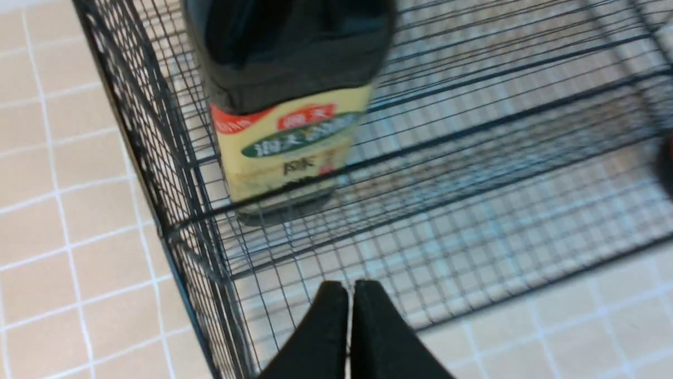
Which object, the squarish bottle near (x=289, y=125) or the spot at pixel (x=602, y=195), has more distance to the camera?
The spot at pixel (x=602, y=195)
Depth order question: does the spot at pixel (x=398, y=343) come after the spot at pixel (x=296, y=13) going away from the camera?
No
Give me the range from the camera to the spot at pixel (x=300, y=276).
34.0 centimeters
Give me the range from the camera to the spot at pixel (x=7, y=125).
37.2 centimeters
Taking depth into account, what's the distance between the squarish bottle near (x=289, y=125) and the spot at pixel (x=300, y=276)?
17.2 centimeters
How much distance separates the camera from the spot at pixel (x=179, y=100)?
37.2 centimeters
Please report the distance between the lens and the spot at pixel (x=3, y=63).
39.0 centimeters
